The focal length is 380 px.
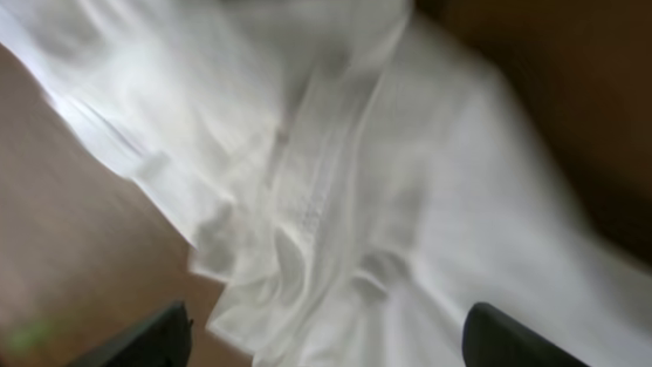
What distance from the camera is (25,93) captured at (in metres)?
0.269

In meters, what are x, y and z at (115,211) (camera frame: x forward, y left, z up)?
(0.248, 0.138, -0.018)

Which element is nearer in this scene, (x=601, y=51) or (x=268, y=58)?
(x=601, y=51)

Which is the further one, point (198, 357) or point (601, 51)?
point (198, 357)

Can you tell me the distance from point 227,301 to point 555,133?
0.190 meters

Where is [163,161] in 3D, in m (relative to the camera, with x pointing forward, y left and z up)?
(0.231, 0.099, 0.014)

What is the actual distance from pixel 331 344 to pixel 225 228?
8.7 cm

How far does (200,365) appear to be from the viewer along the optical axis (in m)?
0.233

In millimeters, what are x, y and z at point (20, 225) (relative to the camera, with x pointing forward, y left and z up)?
(281, 227, -31)

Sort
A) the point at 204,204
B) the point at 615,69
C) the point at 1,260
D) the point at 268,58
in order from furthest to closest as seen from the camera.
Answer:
the point at 1,260
the point at 204,204
the point at 268,58
the point at 615,69

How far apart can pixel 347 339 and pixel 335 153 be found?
0.097 meters

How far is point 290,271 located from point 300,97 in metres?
0.093

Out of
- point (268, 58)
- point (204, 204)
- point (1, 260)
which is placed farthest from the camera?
point (1, 260)

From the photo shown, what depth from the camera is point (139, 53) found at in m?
0.230

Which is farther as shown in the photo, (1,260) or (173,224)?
(1,260)

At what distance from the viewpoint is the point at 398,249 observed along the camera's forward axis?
18.5 centimetres

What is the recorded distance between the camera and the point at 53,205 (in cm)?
26.8

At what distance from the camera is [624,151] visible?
0.150 m

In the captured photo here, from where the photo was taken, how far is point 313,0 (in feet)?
0.625

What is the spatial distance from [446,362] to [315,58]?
163 millimetres

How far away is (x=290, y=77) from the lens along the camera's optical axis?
0.198 meters

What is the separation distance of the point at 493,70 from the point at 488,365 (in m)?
0.127

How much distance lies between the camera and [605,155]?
0.501ft
